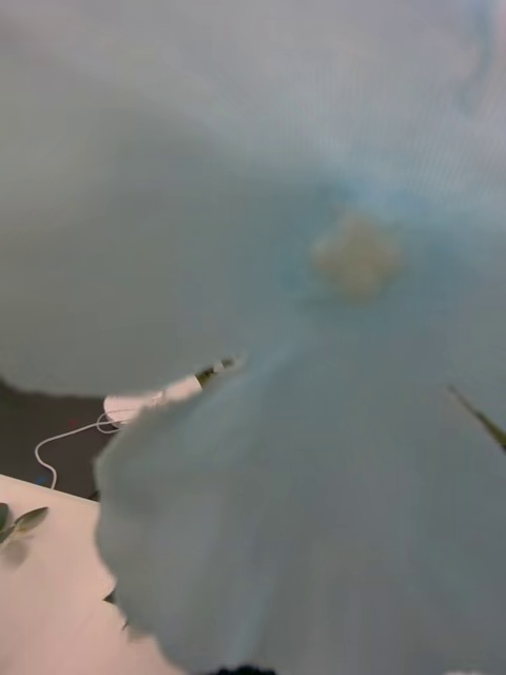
what depth is the spot at [20, 437] at
Answer:
2.01 m
how far away is the spot at [81, 615] from the camera in this shot
Answer:
0.45 m
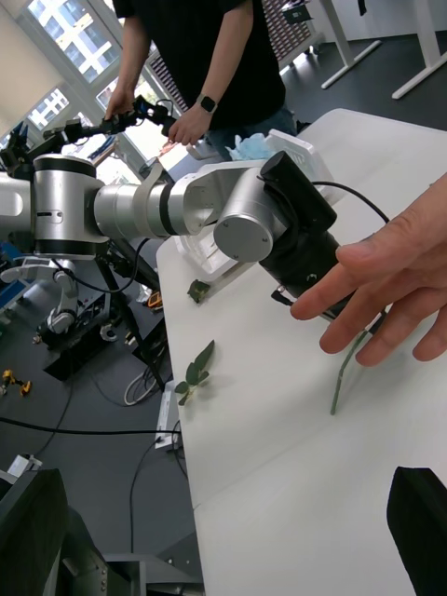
what depth is the spot at [123, 332] at
Answer:
2.62 m
how far away is the spot at [61, 453] from the camera in this shot
Answer:
2.15 m
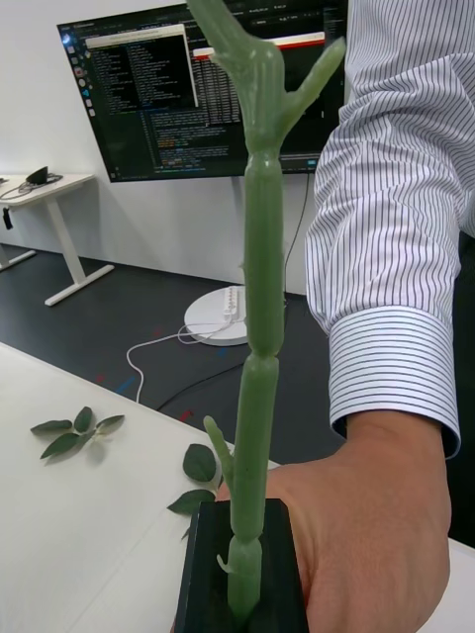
what depth is the spot at [40, 162] at
Answer:
2.82 m
how far away is the spot at [156, 305] from the camera in this shot
Answer:
2.46 m
